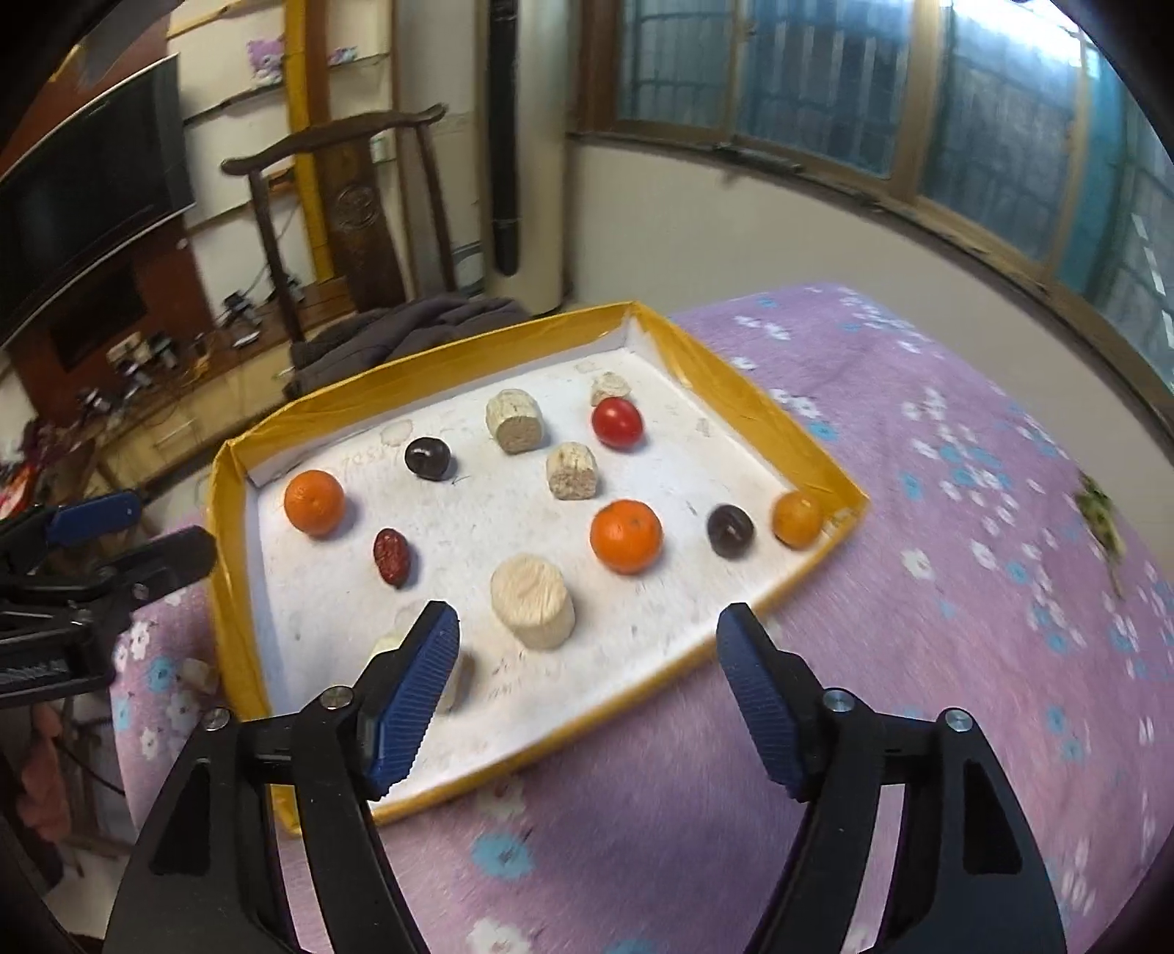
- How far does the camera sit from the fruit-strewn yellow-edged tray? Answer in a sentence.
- Its depth is about 19 centimetres.
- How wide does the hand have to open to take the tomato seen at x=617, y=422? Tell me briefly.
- The tomato seen at x=617, y=422: about 3 centimetres.
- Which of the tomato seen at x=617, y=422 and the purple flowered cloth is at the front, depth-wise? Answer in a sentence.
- The purple flowered cloth is closer.
